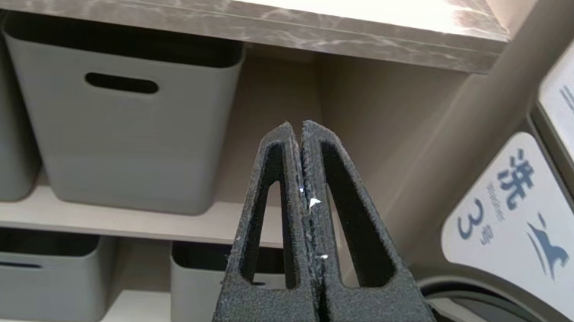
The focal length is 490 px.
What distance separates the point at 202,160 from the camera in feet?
2.081

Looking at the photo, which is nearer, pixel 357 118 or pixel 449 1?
pixel 449 1

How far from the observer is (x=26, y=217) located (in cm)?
68.1

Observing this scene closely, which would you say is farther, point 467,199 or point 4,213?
point 4,213

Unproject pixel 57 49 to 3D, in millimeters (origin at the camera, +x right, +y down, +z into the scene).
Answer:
(-234, -114, 482)

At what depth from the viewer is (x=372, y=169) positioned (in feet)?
2.180

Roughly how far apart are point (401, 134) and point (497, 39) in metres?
0.182

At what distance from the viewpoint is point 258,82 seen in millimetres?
993

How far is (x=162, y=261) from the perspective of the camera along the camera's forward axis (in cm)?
112.9

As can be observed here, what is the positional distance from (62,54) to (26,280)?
20.36 inches

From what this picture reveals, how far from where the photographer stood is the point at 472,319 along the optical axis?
64.5 cm

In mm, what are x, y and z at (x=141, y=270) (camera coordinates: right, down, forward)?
(-335, 252, 1103)

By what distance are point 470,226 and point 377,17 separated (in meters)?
0.199

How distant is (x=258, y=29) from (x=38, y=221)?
0.477 metres

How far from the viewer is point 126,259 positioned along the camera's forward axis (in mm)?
1110

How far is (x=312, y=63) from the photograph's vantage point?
106.4 cm

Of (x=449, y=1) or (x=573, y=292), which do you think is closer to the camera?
(x=573, y=292)

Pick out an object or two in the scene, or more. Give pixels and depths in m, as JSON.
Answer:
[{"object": "grey appliance panel", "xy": [519, 116], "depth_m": 0.391}]
